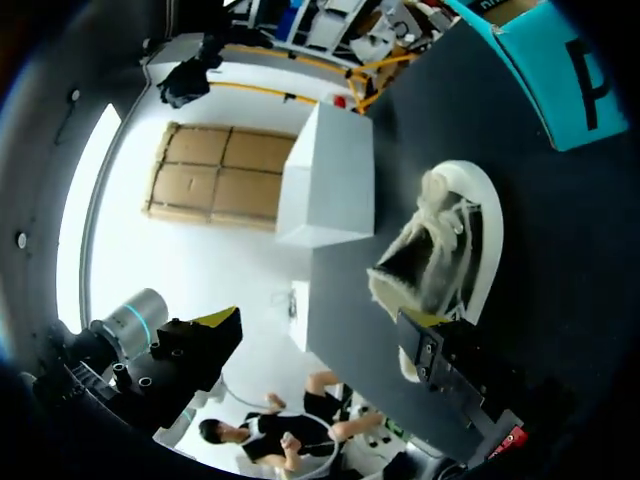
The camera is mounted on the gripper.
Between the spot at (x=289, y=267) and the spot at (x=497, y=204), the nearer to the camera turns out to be the spot at (x=497, y=204).
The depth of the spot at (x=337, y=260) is 55.6 centimeters.
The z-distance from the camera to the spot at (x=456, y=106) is 21.8 centimeters.
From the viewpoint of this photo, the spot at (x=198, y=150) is 135.7 centimeters away.
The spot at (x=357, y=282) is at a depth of 44.6 centimeters.
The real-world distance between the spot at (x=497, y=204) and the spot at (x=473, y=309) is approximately 11.0 centimeters.
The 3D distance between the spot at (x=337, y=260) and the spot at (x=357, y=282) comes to 12.1 centimeters.
